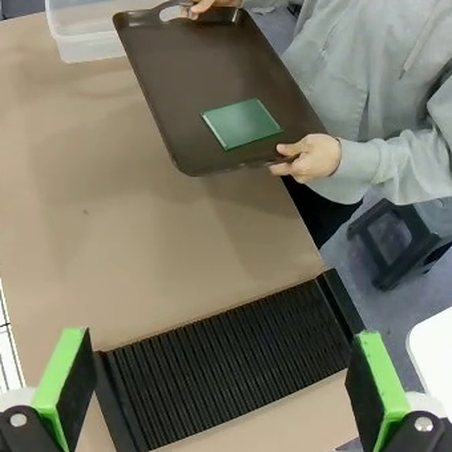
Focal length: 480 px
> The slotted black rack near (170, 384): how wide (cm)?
17.6
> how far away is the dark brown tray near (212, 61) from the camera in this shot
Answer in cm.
86.7
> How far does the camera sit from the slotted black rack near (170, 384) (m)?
0.739
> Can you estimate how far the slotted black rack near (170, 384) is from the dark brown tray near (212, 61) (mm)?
582
